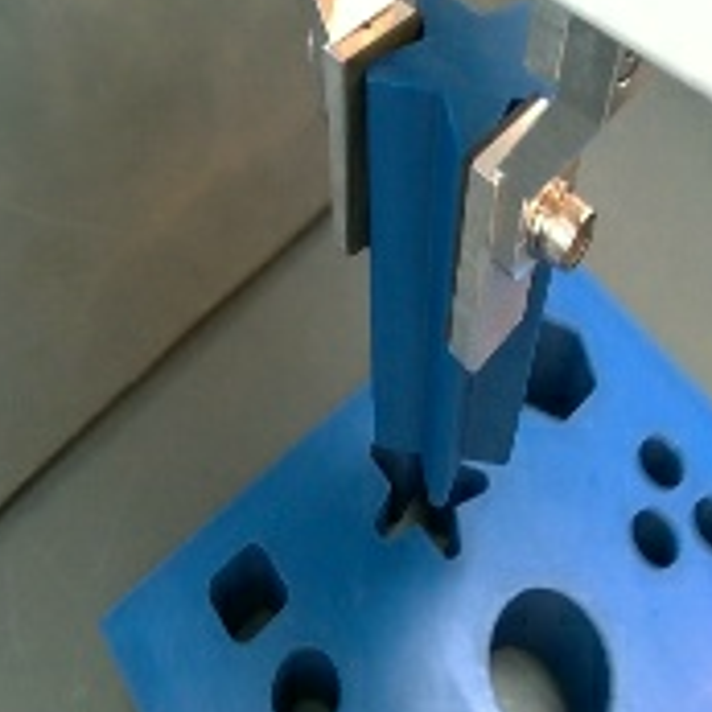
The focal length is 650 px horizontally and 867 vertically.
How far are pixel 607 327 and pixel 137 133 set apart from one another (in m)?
0.224

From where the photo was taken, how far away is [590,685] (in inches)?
8.97

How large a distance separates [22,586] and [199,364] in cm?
10.7

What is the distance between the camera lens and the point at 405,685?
0.683ft

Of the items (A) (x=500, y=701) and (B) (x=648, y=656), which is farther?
(A) (x=500, y=701)

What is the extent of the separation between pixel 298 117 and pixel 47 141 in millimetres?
126

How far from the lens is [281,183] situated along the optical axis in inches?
13.80

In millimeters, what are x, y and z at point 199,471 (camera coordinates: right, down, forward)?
(-72, 40, 297)

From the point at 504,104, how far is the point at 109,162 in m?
0.225

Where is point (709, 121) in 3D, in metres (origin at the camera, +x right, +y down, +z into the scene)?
(0.241, -0.120, 0.433)

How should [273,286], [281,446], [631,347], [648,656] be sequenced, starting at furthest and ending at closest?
[273,286]
[281,446]
[631,347]
[648,656]

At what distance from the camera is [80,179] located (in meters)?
0.292

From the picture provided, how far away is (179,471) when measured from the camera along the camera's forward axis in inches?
11.70

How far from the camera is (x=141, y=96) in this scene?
1.005 ft

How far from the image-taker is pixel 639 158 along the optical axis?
412 mm

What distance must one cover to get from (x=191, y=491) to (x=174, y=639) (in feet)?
0.278

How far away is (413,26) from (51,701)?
230 millimetres

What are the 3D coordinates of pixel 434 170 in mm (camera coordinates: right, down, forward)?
(17, -29, 138)

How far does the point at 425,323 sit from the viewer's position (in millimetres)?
165

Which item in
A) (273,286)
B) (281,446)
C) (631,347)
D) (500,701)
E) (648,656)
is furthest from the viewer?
(273,286)

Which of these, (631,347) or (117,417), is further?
(117,417)

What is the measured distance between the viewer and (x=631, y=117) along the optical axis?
43.2 cm

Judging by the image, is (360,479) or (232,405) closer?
(360,479)
